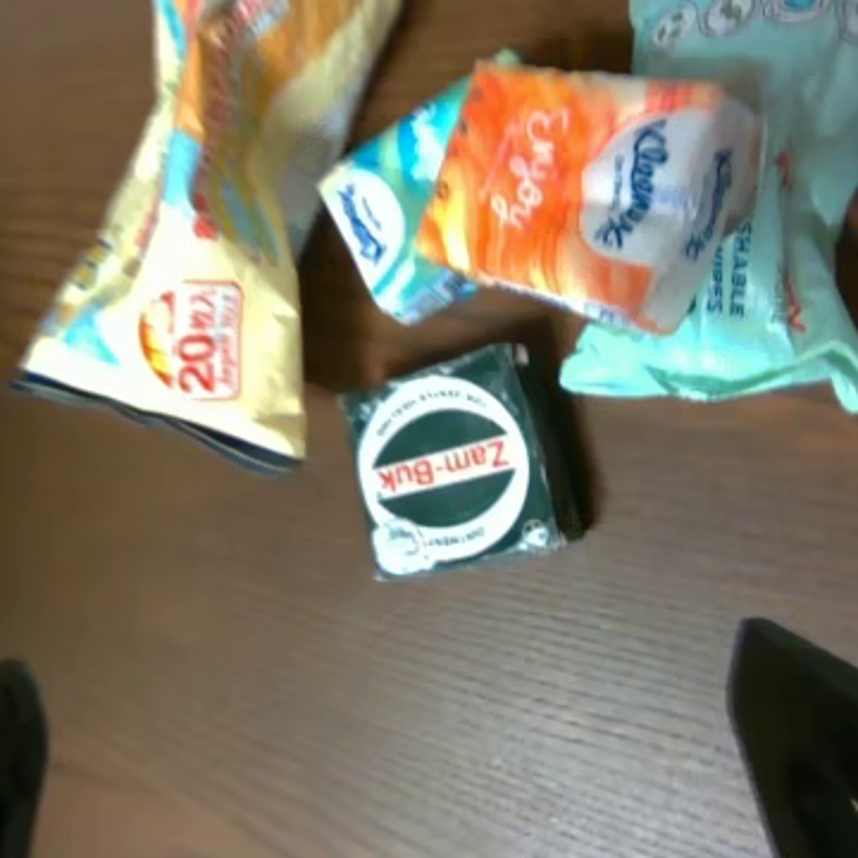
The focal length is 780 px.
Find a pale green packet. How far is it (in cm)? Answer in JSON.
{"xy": [818, 58], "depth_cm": 17.8}
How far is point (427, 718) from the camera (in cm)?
26.4
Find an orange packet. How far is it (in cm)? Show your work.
Position in the image: (597, 182)
Edge pixels: (454, 137), (733, 226)
Size in the image = sqrt((733 - 454)**2 + (226 - 137)**2) = 293 px
Actual size ~ 7.3 cm
Depth = focal length * actual size / size in the image = 780 * 7.3 / 293 = 19.4 cm
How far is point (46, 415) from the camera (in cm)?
36.9
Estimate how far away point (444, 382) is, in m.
0.235
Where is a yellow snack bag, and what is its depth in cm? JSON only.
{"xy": [168, 342], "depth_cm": 23.8}
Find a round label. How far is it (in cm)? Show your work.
Position in the image: (444, 456)
Edge pixels: (426, 380), (462, 555)
Size in the image = sqrt((462 - 426)**2 + (555 - 380)**2) = 179 px
Actual size ~ 5.4 cm
Depth = focal length * actual size / size in the image = 780 * 5.4 / 179 = 23.5 cm
